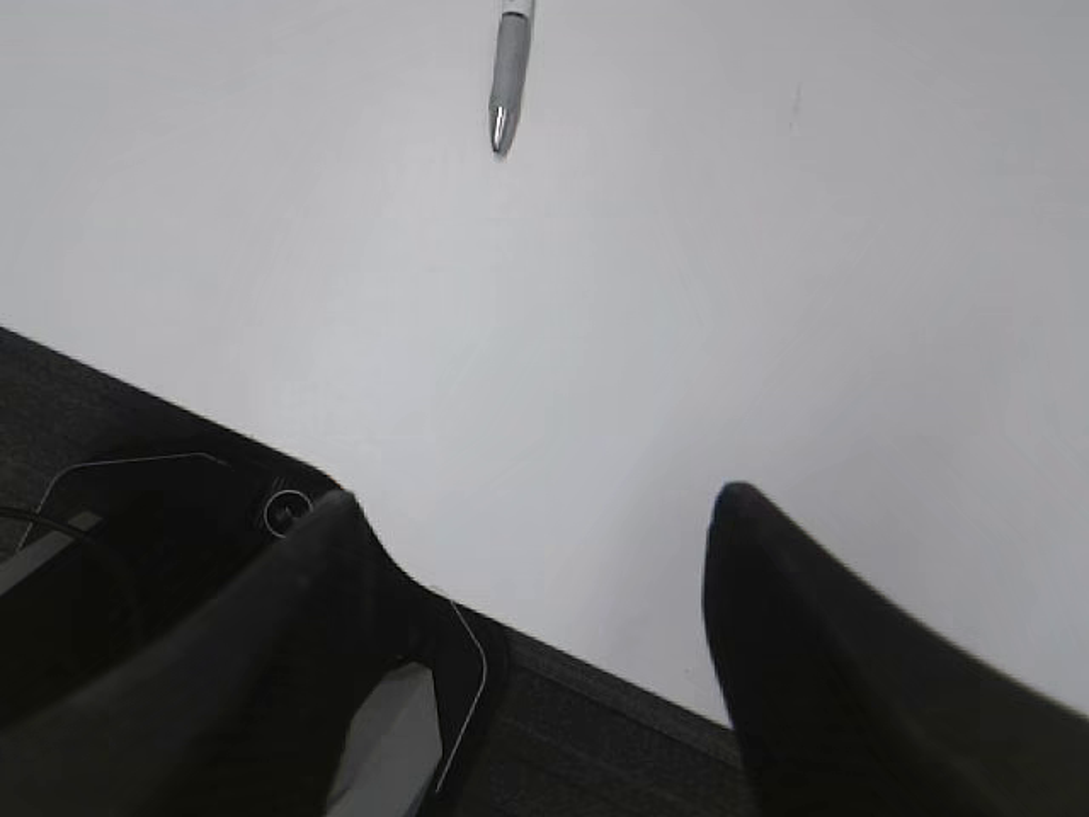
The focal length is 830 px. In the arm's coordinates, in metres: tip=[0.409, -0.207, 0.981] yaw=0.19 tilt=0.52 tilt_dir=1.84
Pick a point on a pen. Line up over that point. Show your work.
Pen: pixel (513, 72)
Spot straight below the gripper: (554, 491)
Offset right in the picture ≈ -0.015 m
Offset up in the picture ≈ 0.161 m
Picture right, in the arm's axes = (cos(yaw), sin(yaw)) = (cos(0.19), sin(0.19)) = (0.982, 0.189)
Picture up, in the arm's axes = (-sin(yaw), cos(yaw)) = (-0.189, 0.982)
Move = offset right × picture right + offset up × picture up = -0.015 × (0.982, 0.189) + 0.161 × (-0.189, 0.982) = (-0.045, 0.155) m
New position = tip + move = (0.409, -0.207) + (-0.045, 0.155) = (0.364, -0.052) m
Distance to move = √((-0.045)² + 0.155²) = 0.161 m
Lined up before the move (within 0.02 m)? 0.161 ≥ 0.02, so no
